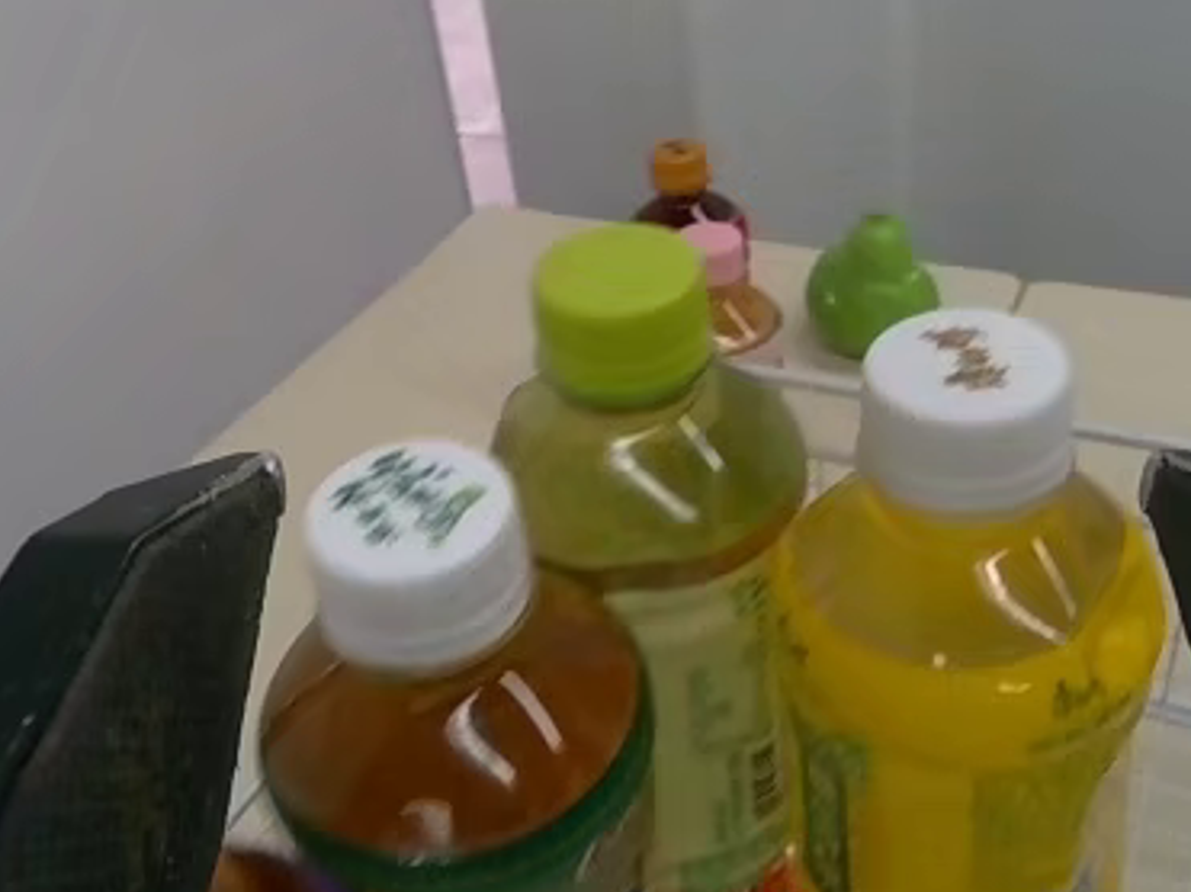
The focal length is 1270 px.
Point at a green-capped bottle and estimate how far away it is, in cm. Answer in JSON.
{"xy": [656, 463], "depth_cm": 23.7}
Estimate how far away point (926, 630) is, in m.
0.181
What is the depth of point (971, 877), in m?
0.195
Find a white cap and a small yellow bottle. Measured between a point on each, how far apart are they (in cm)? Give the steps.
White cap: pixel (422, 569), depth ~ 18.8 cm
Small yellow bottle: pixel (971, 591), depth ~ 18.1 cm
Gap across the image ~ 8.0 cm
Depth gap = 18.8 - 18.1 = 0.7 cm
Straight-line distance = sqrt(gap across the image**2 + depth gap**2) = sqrt(8.0**2 + 0.7**2) = 8.0 cm
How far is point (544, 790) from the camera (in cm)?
19.1
